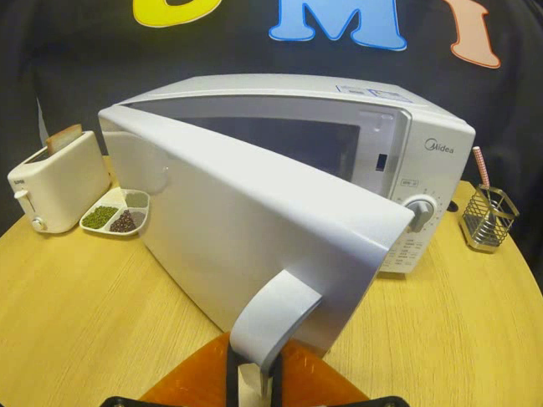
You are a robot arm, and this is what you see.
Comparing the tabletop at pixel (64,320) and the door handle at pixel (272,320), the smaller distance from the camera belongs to the door handle.
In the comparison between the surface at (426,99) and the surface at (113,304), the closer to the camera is the surface at (113,304).
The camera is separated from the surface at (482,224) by 37.2cm.
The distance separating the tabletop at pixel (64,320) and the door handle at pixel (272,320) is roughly 34.1cm.
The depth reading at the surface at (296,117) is 25.7cm.
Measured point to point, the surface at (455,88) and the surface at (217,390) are 78.1cm apart.
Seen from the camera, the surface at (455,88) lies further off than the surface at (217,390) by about 44.0cm.
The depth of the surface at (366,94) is 25.8cm.
